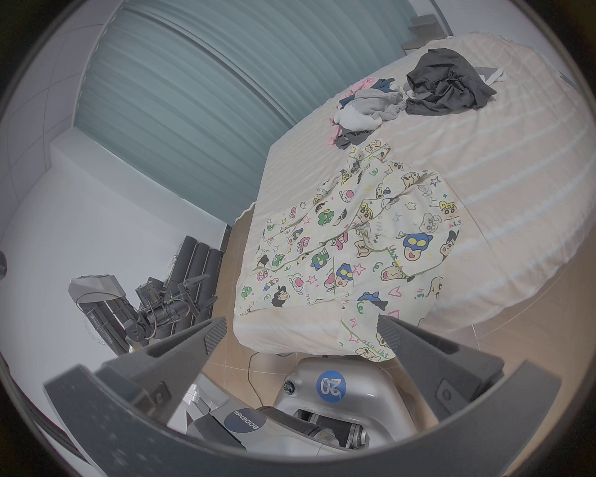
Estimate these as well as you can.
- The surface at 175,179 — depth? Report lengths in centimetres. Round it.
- The distance from the camera to the surface at 175,179 is 164 cm.
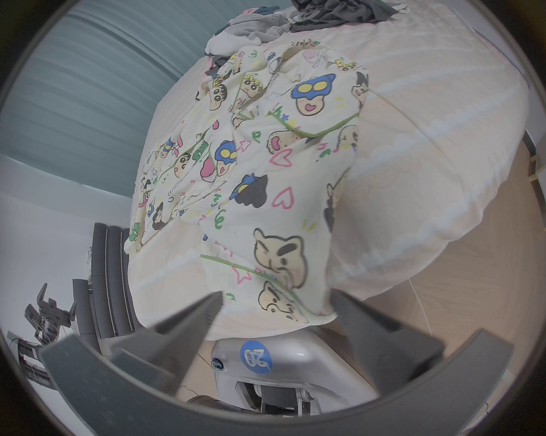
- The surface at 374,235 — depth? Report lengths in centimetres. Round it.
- The distance from the camera to the surface at 374,235 is 10 cm.
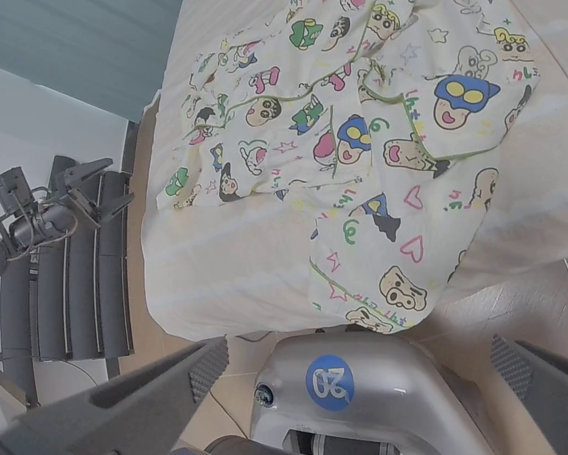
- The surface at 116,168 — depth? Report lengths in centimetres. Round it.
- The distance from the camera to the surface at 116,168 is 200 cm.
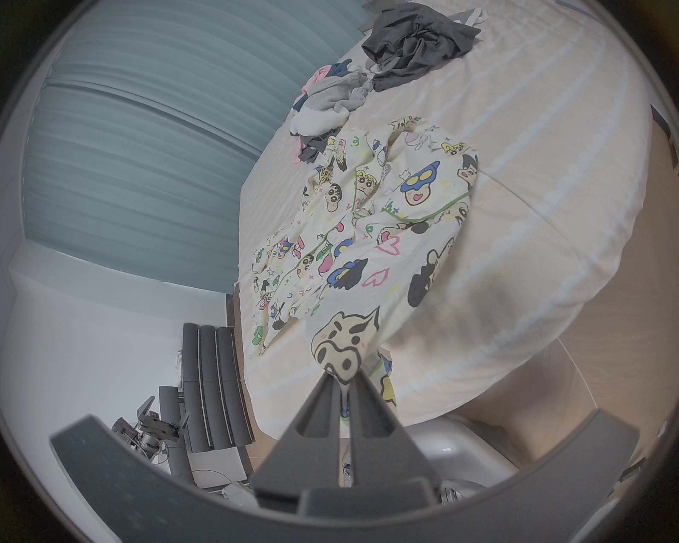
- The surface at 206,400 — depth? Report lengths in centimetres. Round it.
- The distance from the camera to the surface at 206,400 is 116 cm.
